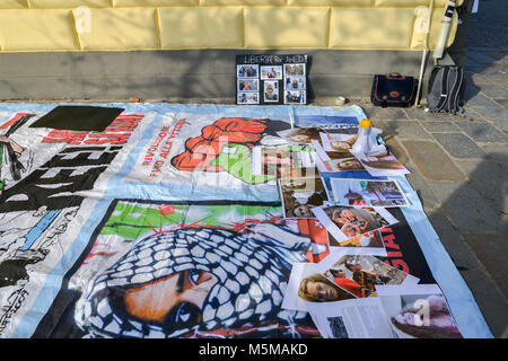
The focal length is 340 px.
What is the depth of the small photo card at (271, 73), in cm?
304.7
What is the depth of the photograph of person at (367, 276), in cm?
146.2
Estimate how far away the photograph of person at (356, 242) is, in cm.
162.3
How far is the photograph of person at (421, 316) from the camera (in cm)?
128.1
